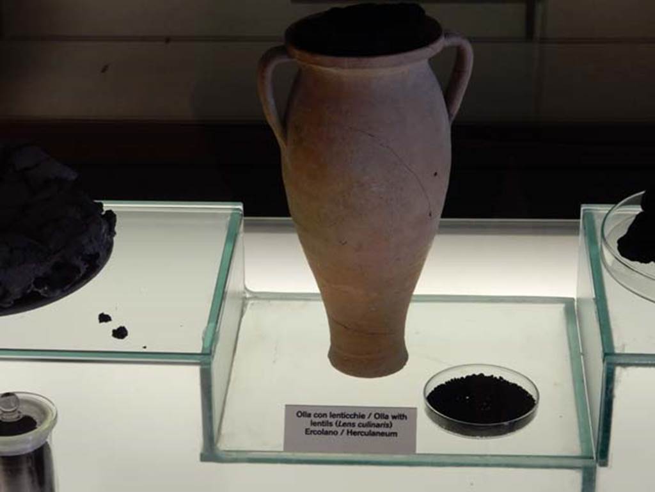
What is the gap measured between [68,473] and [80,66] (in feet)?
1.38

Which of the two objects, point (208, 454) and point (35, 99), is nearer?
point (208, 454)

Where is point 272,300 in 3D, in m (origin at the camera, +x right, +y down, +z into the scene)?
(-0.05, 0.05, 1.25)

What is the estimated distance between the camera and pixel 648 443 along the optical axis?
1.10m

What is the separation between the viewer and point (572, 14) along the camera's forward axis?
1238 mm

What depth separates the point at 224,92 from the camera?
1305 millimetres

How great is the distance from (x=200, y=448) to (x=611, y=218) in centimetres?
44

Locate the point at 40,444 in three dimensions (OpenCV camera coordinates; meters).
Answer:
(-0.23, 0.16, 1.02)

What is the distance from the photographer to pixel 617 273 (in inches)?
44.7

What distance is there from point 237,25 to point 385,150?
13.5 inches

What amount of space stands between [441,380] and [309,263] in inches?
6.3

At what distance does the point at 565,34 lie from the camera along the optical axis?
1.25m

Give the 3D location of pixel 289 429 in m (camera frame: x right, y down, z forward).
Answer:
(-0.03, 0.16, 1.07)

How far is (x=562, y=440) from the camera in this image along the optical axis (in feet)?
3.54

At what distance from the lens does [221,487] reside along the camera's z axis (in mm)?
1131

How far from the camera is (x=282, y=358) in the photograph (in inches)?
46.5

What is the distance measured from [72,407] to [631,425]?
498 mm

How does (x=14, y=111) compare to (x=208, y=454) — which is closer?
(x=208, y=454)

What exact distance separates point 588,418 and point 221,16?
0.52 m

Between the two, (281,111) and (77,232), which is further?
(281,111)

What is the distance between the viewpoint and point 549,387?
1.14 metres
